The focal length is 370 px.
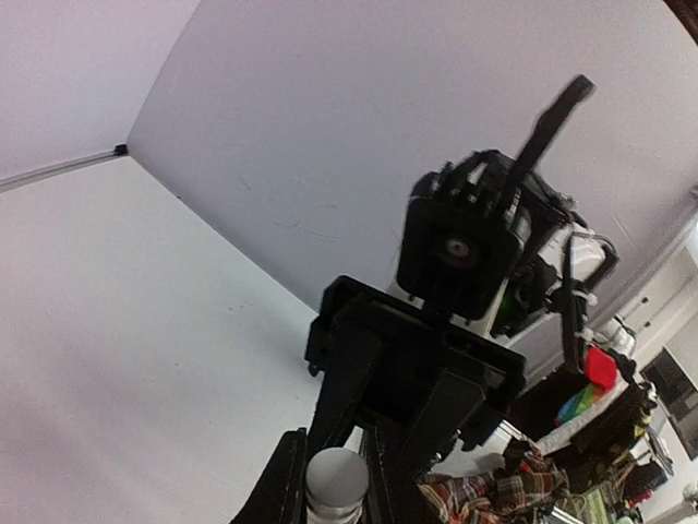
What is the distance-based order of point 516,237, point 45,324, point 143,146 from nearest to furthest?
1. point 516,237
2. point 45,324
3. point 143,146

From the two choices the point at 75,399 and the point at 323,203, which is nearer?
the point at 75,399

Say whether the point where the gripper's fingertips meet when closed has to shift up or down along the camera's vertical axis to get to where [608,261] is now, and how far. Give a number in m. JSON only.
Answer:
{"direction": "up", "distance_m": 0.044}

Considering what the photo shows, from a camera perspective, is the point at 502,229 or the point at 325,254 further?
the point at 325,254

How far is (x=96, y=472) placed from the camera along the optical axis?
0.28 m

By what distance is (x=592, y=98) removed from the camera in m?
0.52

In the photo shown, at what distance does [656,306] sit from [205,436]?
543.0 centimetres

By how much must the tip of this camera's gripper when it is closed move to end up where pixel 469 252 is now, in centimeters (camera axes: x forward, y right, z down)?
(1.2, 3.8, -5.3)

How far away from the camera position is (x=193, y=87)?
668mm

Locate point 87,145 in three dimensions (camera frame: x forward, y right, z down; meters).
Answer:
(0.616, -0.514, -0.223)

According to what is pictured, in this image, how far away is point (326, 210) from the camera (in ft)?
2.32

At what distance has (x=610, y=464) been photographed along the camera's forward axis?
1090 mm

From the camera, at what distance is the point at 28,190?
45.6 cm

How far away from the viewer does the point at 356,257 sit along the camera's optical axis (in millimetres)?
728

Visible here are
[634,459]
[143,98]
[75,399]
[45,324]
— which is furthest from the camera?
[634,459]

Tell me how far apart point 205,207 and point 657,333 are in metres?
5.57

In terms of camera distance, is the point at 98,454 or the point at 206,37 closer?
the point at 98,454

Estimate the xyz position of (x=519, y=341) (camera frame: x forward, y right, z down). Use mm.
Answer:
(724, 388, 185)

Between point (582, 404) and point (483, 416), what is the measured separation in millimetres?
1390

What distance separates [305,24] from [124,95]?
1.269 feet

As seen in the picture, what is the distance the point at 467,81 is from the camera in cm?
57.2

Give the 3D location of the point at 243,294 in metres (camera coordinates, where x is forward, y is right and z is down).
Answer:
(0.651, -0.173, 0.070)

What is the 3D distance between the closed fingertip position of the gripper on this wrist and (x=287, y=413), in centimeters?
46.5

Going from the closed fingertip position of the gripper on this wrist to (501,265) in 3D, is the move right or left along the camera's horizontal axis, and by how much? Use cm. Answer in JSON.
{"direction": "right", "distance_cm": 4.8}

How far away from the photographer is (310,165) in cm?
68.4

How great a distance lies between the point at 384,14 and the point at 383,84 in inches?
5.16

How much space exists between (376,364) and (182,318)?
454 millimetres
